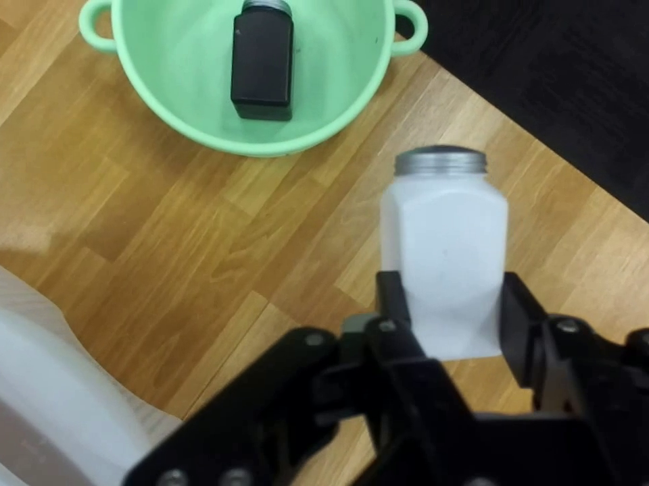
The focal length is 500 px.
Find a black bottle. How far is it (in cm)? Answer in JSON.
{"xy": [263, 22], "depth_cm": 29.4}
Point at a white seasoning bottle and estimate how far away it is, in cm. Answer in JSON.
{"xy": [443, 210], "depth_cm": 15.3}
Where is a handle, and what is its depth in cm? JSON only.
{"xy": [398, 49], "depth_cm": 29.2}
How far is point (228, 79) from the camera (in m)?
0.328
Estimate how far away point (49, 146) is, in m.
0.319
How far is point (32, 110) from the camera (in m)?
0.319
